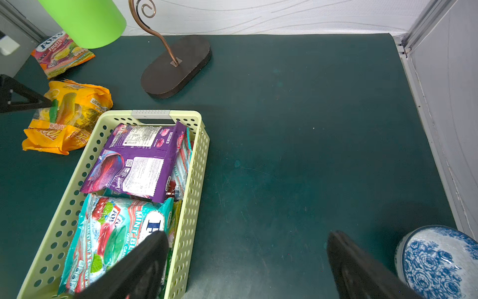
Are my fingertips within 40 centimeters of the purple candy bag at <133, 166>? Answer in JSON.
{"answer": true}

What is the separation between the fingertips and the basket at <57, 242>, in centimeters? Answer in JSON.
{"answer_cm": 35.2}

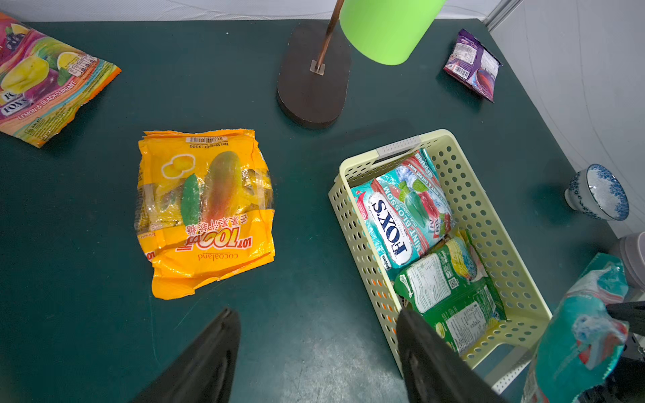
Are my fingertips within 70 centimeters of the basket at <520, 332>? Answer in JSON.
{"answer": true}

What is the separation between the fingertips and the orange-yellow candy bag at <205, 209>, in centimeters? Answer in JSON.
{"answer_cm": 21.2}

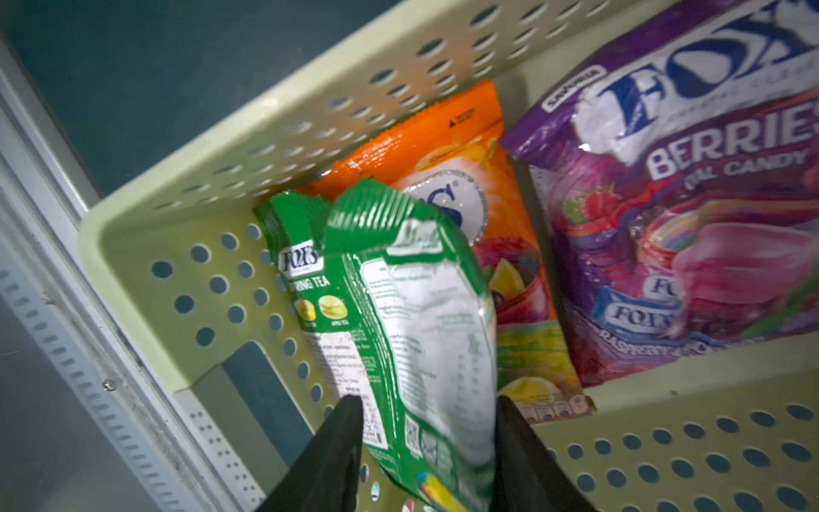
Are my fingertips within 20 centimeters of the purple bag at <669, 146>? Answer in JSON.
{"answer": true}

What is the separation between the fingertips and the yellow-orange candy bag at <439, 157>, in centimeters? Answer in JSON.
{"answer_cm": 9.3}

